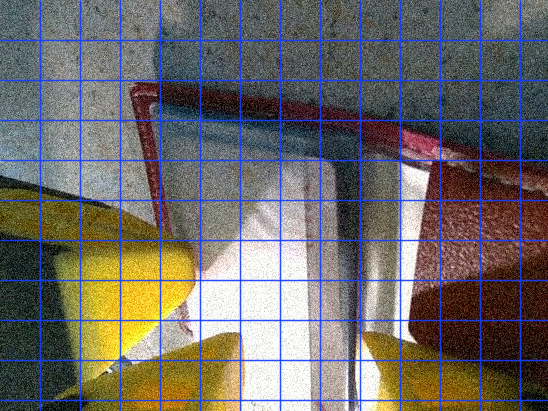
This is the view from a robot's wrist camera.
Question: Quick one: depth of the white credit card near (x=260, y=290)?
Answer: 0.113 meters

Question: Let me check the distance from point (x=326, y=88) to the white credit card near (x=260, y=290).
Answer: 0.058 meters

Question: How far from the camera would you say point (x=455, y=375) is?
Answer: 0.068 meters

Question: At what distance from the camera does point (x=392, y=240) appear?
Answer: 0.086 meters

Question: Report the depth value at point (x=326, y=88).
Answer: 0.086 meters

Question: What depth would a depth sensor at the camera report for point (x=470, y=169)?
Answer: 0.067 meters

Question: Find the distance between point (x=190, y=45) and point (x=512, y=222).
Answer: 0.090 meters

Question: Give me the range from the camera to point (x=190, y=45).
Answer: 0.111 meters

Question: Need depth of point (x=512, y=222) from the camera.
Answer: 0.065 meters

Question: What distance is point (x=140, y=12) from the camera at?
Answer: 0.120 meters

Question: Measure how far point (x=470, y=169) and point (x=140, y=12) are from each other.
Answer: 0.103 meters

